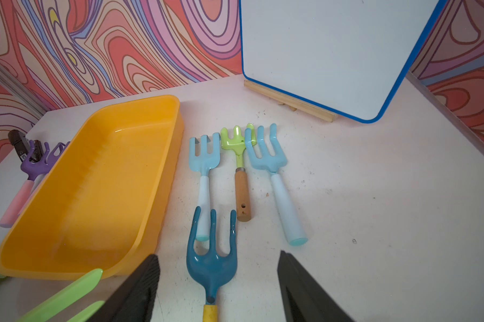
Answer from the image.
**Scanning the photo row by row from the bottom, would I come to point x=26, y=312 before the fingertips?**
Yep.

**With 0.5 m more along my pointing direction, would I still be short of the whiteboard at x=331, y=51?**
Nope.

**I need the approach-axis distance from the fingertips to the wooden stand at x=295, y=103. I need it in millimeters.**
308

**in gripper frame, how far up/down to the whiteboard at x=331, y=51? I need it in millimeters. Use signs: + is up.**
104

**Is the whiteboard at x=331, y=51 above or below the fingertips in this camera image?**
Above.

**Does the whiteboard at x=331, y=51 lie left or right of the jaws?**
right

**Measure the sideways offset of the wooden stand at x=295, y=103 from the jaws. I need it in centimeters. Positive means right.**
14.4

